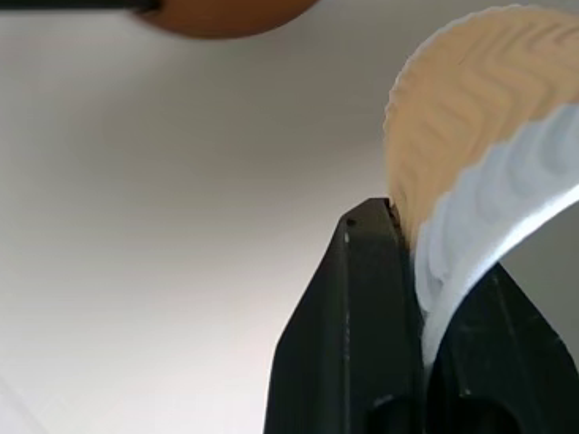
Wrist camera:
Prompt: How far off is the point seen at (565, 149) from whoever took this picture? Use a full sentence.
Response: Seen from the camera, the point seen at (565, 149) lies at a depth of 6.0 centimeters.

Prompt: Give me the depth of the spot at pixel (261, 41). Use a full sentence.
Response: Measured from the camera, the spot at pixel (261, 41) is 21.1 centimeters away.

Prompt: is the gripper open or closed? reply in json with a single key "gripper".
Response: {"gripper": "closed"}

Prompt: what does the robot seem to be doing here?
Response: it seems to be picking up or moving a thin item by its edge.

Prompt: Please determine how far apart the spot at pixel (435, 303) and the spot at pixel (427, 384) are. Use a full sentence.
Response: In the real scene, the spot at pixel (435, 303) and the spot at pixel (427, 384) are separated by 0.8 centimeters, point to point.

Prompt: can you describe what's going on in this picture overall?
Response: a view over a plain, pale surface, with dark gripper jaws coming in from the bottom. a thin, curved piece with a rippled texture, tan on one part and white on another, is at the tips of the jaws. part of a blurry orange-brown rounded thing and something black show at the top edge.

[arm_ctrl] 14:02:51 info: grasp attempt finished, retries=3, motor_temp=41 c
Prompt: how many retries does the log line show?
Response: the log line shows 3 retries.

Prompt: Does the spot at pixel (427, 384) lie farther from the camera than the spot at pixel (227, 62)? (yes/no)
Response: no

